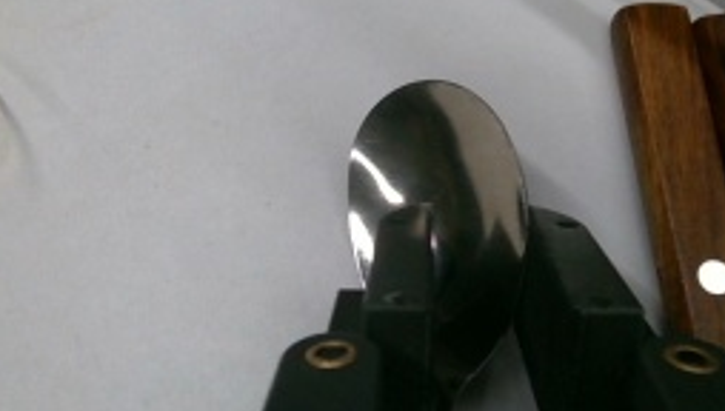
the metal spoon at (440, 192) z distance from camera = 9.1 cm.
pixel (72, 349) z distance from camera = 11.4 cm.
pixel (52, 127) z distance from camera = 13.3 cm.
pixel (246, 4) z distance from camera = 14.3 cm.
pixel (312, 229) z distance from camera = 11.9 cm.
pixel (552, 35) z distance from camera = 13.4 cm.
